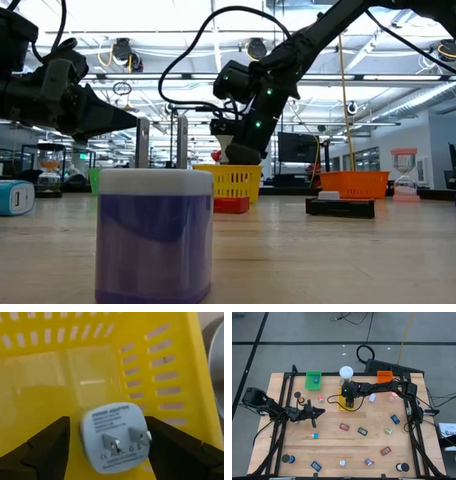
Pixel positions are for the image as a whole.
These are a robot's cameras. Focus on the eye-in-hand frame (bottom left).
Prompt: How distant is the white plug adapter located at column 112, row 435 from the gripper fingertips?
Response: 29 millimetres

